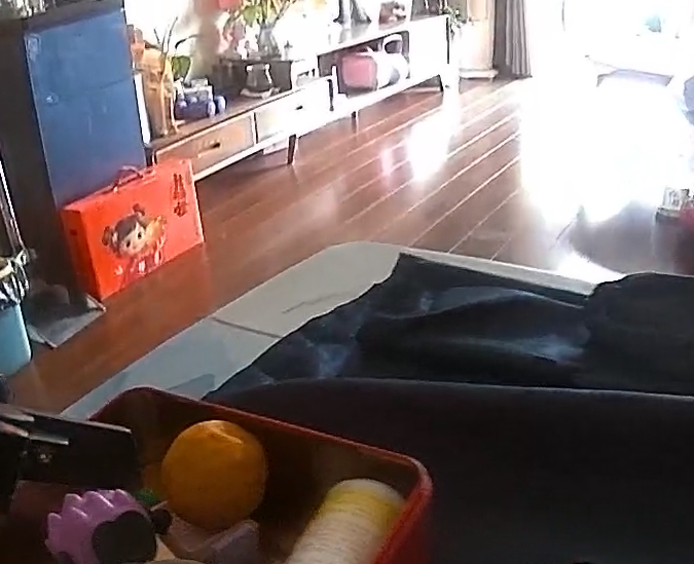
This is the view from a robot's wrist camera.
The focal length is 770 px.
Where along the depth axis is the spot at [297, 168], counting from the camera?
3.42 m.
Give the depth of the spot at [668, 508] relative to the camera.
0.37 m.
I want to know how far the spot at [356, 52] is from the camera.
3.86 m.
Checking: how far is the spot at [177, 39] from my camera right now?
3.03 m.
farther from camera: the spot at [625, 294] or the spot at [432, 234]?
The spot at [432, 234].
